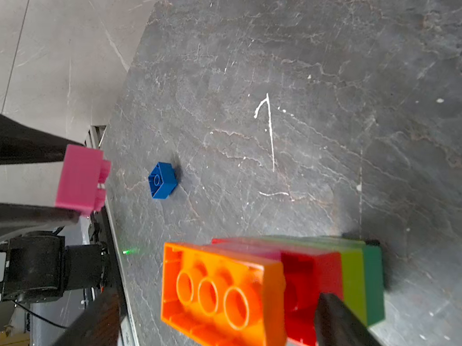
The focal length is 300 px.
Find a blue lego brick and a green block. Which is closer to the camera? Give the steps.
Blue lego brick: pixel (163, 181), depth ≈ 36.6 cm
Green block: pixel (348, 266), depth ≈ 13.3 cm
Compare the depths: 13.3 < 36.6
Answer: green block
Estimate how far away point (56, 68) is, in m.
0.603
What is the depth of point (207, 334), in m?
0.115
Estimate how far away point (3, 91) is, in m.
0.582
